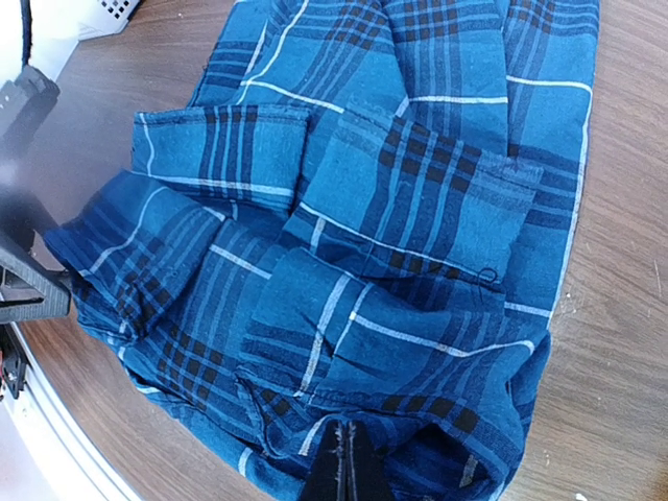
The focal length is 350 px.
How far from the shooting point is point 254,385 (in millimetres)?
140

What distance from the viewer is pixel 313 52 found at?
0.20 m

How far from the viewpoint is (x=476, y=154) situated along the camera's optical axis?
128 millimetres

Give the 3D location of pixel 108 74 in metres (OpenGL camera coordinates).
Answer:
(-0.269, 0.202, -0.317)

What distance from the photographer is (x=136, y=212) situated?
181 mm

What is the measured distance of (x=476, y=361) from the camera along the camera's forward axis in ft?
0.41

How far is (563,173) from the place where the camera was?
150mm

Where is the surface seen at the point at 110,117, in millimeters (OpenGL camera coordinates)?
(-234, 134, -293)

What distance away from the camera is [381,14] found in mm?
182

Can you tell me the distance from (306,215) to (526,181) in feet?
0.32

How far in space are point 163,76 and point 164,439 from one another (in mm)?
306

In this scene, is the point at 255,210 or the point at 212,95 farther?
the point at 212,95

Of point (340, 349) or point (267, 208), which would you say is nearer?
point (340, 349)

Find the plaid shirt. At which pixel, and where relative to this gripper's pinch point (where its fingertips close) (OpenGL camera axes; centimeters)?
[397, 208], offset (2.2, 7.1, -4.9)

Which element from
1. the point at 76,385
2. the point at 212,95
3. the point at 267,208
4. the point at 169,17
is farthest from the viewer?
the point at 169,17

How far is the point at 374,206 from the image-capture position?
0.14 m

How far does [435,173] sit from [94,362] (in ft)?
0.99

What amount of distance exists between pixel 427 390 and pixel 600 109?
7.15 inches
